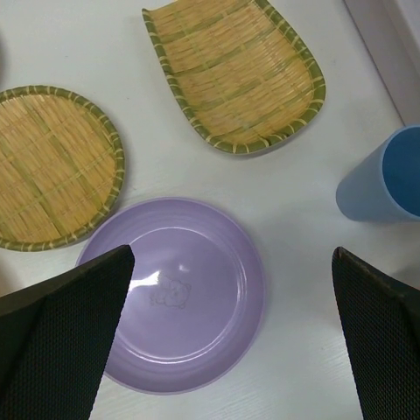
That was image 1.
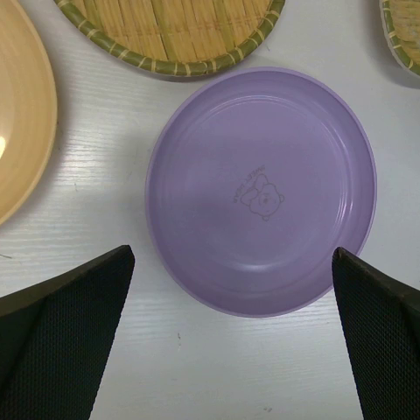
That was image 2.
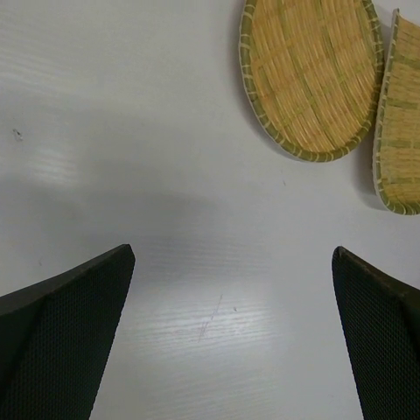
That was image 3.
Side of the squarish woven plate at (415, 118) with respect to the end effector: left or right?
right
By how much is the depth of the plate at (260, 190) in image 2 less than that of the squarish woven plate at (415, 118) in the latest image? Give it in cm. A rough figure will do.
12
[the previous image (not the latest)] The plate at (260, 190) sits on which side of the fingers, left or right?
right
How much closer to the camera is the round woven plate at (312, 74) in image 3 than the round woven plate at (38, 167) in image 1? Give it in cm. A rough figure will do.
5
